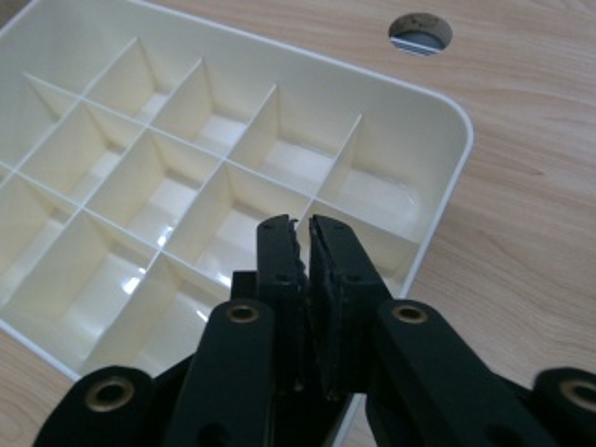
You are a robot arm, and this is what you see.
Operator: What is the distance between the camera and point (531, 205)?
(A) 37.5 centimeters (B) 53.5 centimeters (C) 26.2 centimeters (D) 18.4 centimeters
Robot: C
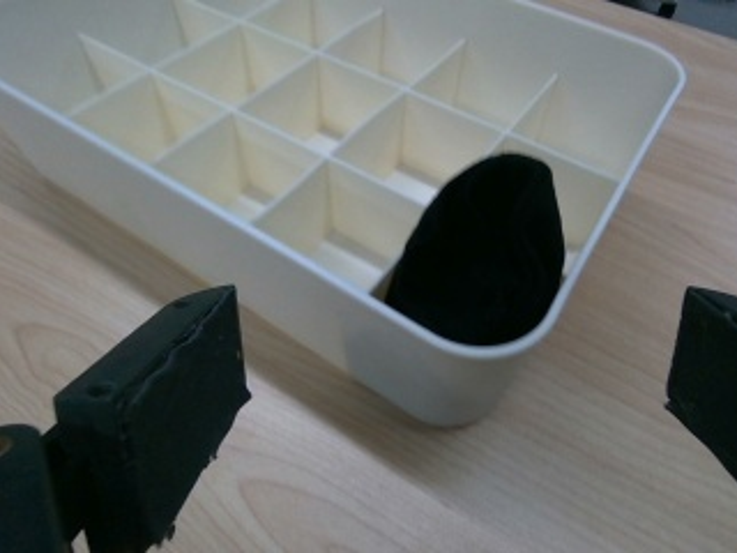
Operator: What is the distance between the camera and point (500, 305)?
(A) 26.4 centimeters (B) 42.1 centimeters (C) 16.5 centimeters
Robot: C
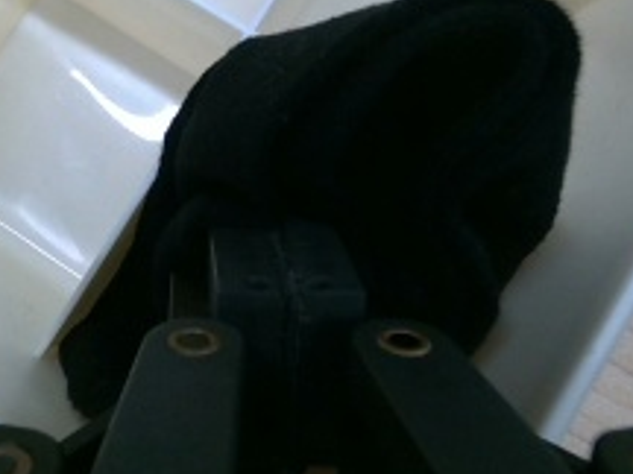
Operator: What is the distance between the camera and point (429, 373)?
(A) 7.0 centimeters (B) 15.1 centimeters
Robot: A
